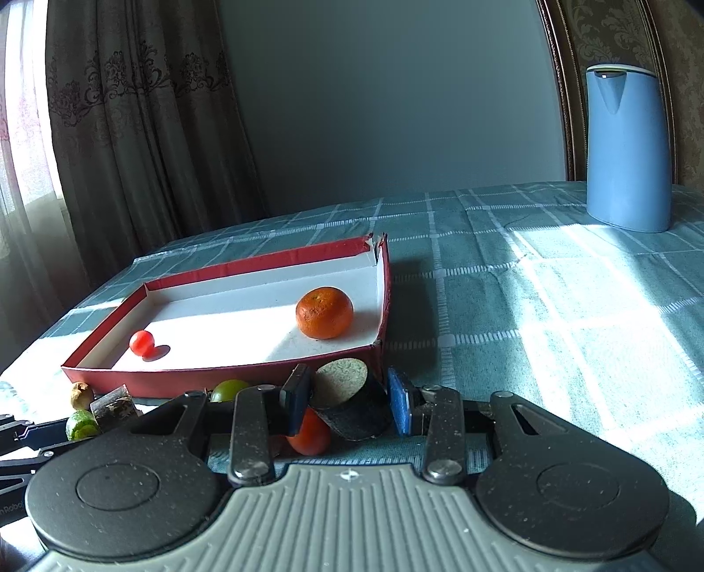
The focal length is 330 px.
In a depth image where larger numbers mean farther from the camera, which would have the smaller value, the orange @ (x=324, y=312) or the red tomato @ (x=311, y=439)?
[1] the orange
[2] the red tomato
[2] the red tomato
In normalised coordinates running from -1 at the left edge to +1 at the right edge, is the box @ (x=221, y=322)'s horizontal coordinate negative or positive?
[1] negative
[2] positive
[1] negative
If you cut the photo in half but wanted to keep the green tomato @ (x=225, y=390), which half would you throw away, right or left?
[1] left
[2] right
[2] right
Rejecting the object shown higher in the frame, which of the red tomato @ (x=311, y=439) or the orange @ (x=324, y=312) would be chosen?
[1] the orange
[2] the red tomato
[2] the red tomato
